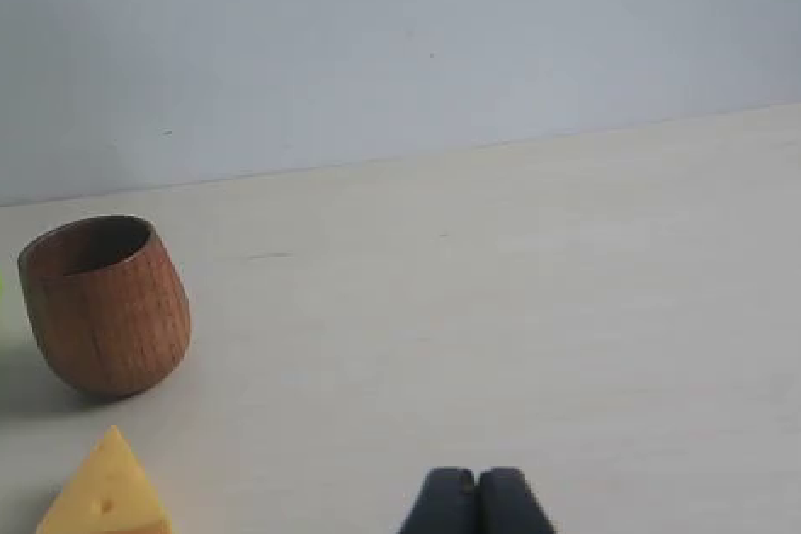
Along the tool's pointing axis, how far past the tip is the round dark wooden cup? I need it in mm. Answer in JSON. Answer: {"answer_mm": 261}
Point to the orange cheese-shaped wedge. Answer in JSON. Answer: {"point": [106, 517]}
